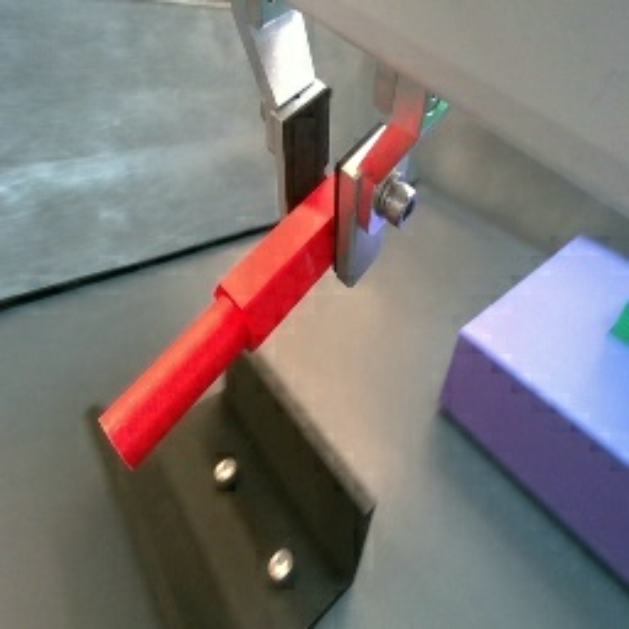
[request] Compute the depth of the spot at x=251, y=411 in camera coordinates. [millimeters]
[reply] roughly 224 millimeters
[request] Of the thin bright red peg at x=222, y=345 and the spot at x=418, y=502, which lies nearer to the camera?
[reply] the thin bright red peg at x=222, y=345
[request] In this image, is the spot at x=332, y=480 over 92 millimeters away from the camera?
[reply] yes
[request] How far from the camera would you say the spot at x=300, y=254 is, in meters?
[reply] roughly 0.134 meters
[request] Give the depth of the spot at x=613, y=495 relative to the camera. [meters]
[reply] roughly 0.200 meters
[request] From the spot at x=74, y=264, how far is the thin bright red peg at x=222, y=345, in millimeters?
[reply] roughly 245 millimeters
